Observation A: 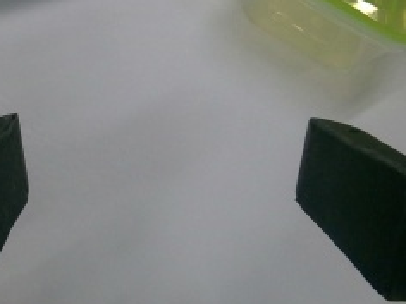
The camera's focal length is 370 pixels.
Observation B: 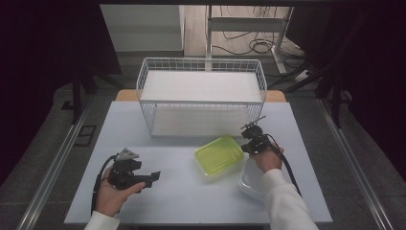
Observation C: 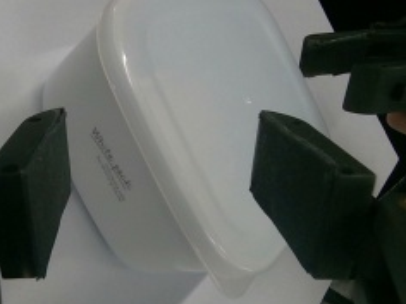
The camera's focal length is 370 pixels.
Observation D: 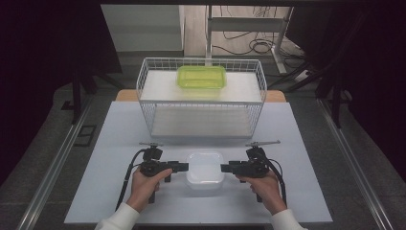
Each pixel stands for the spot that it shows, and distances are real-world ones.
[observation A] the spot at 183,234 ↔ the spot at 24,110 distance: 101 mm
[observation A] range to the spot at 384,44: 229 mm
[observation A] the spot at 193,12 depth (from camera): 247 mm
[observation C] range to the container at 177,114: 128 mm
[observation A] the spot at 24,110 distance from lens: 178 mm
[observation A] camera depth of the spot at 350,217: 97 mm
